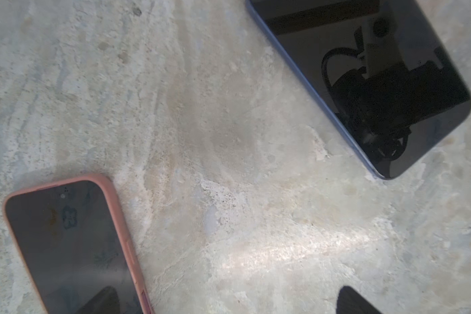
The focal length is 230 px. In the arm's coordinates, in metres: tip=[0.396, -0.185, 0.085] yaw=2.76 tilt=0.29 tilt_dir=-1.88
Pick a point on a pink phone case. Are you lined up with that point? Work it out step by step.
Pink phone case: at (97, 178)
Spot straight below the gripper: (226, 226)
Gap right in the picture ~ -0.085 m
Gap up in the picture ~ 0.036 m
Picture right, in the arm's axes = (cos(yaw), sin(yaw)) = (cos(2.76), sin(2.76)) = (-0.928, 0.372)
Picture up, in the arm's axes = (-sin(yaw), cos(yaw)) = (-0.372, -0.928)
Move = gap right * picture right + gap up * picture up = -0.085 * (-0.928, 0.372) + 0.036 * (-0.372, -0.928) = (0.065, -0.065) m
Target = tip + move = (0.396, -0.185) + (0.065, -0.065) = (0.461, -0.250) m
Distance to move = sqrt(0.065**2 + (-0.065)**2) = 0.092 m
Lined up (within 0.02 m)? 0.092 >= 0.02, so no
